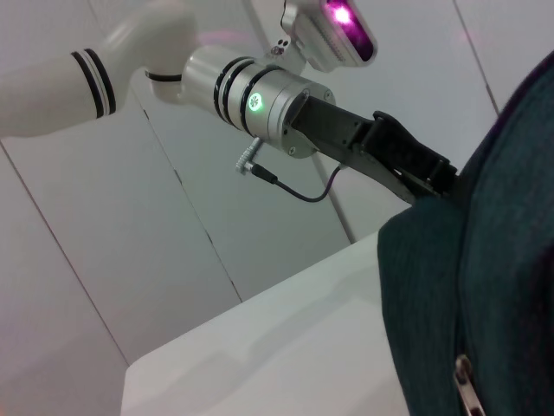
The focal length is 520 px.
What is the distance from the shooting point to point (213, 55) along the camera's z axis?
0.39 m

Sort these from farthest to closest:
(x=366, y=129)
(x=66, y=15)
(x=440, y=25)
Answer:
(x=66, y=15) > (x=440, y=25) > (x=366, y=129)

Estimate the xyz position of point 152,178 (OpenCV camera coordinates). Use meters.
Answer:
(-0.318, -0.078, 1.286)

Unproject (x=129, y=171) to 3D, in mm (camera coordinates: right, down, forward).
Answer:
(-372, -94, 1277)

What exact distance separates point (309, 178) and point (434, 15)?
0.69m

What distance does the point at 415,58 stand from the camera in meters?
0.73

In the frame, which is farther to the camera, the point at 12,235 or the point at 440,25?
the point at 12,235

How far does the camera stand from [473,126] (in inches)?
26.90

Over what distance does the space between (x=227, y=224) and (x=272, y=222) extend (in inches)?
4.51

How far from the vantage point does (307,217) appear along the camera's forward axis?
1346 mm

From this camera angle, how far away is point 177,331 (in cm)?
141.5

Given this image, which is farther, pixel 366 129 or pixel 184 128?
pixel 184 128

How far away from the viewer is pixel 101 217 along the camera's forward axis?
130.1 centimetres

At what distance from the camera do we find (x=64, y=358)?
1.37 m

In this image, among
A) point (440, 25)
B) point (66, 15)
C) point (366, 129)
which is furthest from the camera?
point (66, 15)

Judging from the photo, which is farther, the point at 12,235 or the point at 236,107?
the point at 12,235

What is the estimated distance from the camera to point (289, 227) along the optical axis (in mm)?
1346

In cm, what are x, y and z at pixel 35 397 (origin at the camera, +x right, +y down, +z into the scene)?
(-64.6, 49.0, 138.4)

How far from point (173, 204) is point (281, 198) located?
0.27m

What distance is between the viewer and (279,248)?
135.8cm

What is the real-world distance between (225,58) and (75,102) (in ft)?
0.37

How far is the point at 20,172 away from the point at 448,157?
38.91 inches

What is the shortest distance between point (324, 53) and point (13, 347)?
1285 mm
